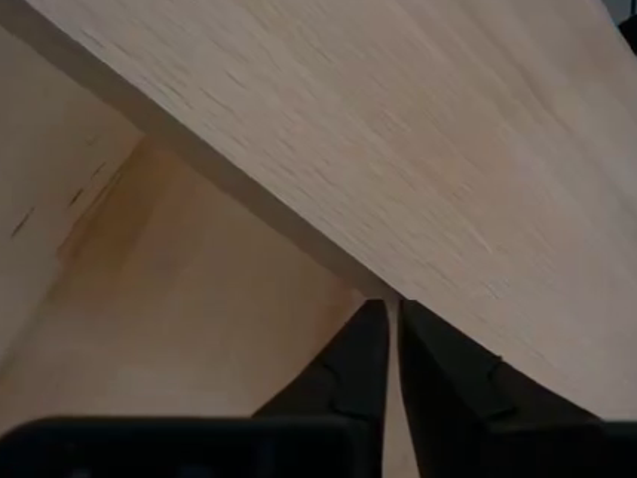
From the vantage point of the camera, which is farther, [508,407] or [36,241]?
[36,241]

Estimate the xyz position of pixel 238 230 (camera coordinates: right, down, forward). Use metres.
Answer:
(-0.042, -0.004, 0.259)

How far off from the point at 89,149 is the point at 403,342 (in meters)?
0.189

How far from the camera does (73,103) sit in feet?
0.734

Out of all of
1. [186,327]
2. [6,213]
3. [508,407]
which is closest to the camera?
[508,407]

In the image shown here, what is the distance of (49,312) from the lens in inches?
7.92

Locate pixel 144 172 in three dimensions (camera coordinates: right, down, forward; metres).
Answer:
(-0.083, -0.032, 0.236)

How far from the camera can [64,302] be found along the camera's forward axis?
0.205 meters

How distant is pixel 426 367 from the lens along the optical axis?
0.074m

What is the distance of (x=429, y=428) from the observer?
0.073 meters

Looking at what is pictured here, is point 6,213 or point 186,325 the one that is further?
point 186,325

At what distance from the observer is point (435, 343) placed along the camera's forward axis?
0.078 metres

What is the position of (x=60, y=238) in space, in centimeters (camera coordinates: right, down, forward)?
(-10.8, 0.0, 20.9)

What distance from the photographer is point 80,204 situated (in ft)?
0.711

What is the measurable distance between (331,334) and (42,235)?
0.154 metres

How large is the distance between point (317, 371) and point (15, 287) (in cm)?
17.4

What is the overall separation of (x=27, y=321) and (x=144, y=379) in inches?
2.07

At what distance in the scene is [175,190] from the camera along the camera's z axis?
243 millimetres

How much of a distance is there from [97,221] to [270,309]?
95 millimetres

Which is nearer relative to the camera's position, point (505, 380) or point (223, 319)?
point (505, 380)

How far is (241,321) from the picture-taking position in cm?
24.9

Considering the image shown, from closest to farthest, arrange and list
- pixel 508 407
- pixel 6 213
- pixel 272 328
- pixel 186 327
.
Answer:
pixel 508 407
pixel 6 213
pixel 186 327
pixel 272 328

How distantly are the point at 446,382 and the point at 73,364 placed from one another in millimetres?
183
